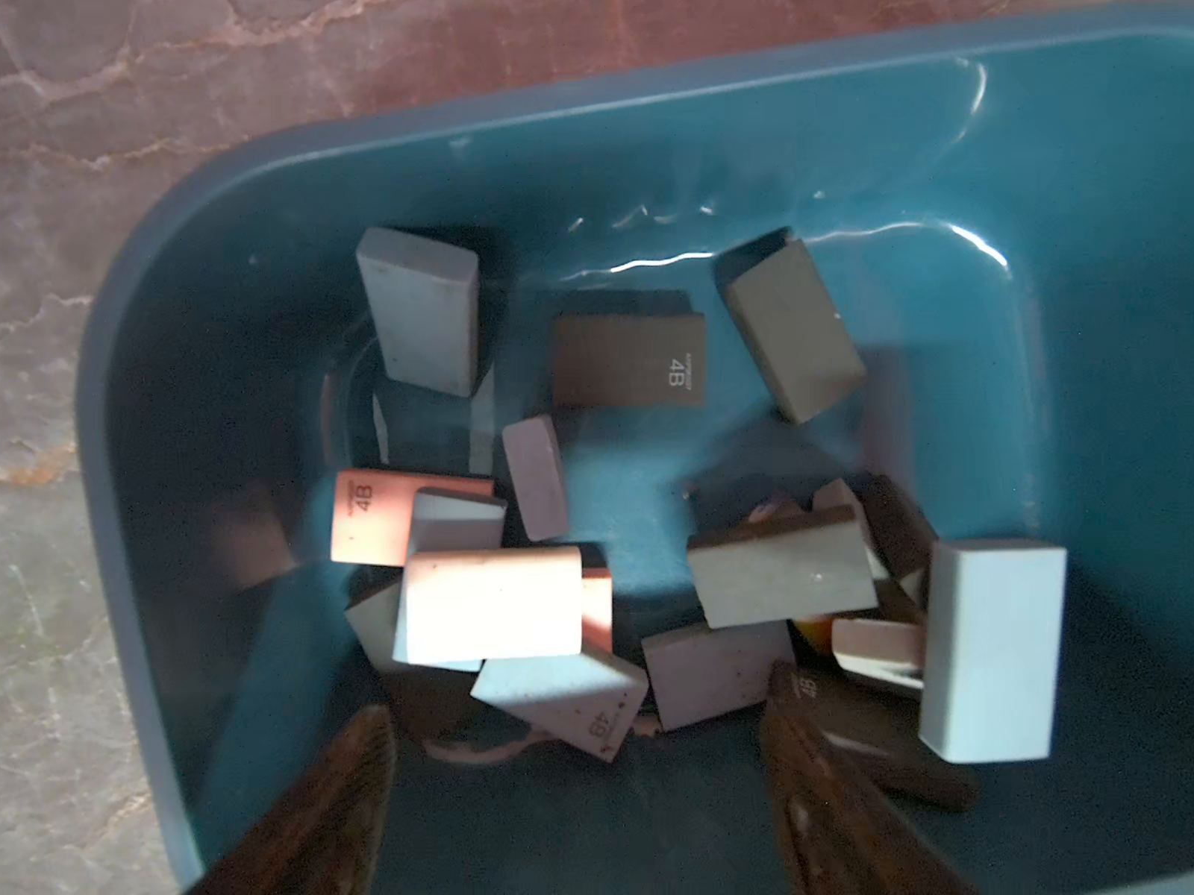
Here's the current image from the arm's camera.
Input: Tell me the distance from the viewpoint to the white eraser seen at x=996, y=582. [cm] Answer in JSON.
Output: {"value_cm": 10.7}
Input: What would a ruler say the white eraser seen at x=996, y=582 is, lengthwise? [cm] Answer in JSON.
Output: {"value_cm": 4.6}
